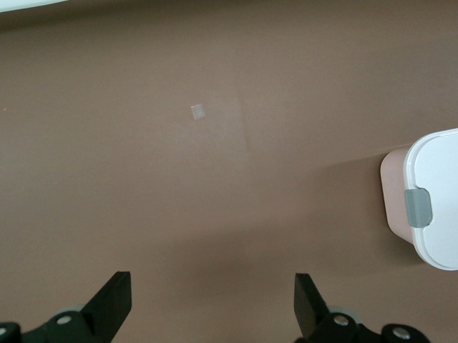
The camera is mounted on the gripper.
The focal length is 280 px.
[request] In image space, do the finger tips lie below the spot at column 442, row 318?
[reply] No
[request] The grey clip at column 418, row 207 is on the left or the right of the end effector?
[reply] Right
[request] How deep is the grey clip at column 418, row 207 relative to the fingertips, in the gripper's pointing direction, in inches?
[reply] ~11.3 in
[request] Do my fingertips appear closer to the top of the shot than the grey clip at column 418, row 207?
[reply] No
